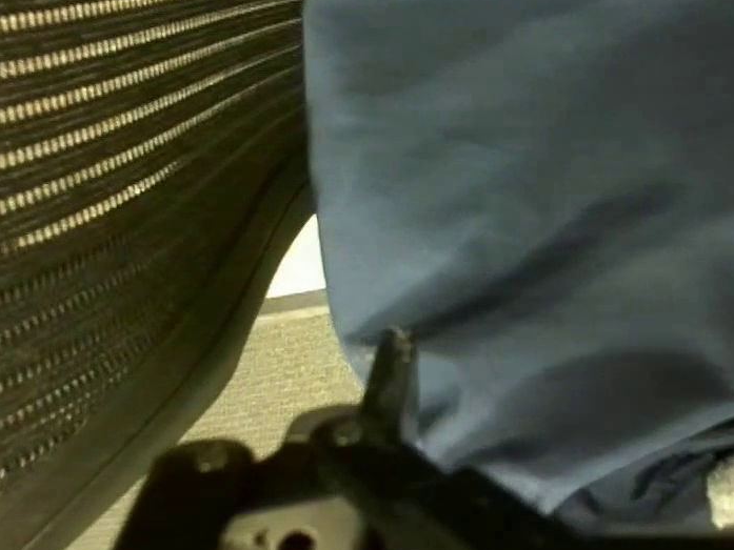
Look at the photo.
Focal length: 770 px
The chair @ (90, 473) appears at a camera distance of 22 cm.
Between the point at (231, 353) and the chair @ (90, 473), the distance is 6 cm.
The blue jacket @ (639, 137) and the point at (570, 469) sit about 9 cm from each other.
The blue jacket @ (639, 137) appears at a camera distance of 19 cm.
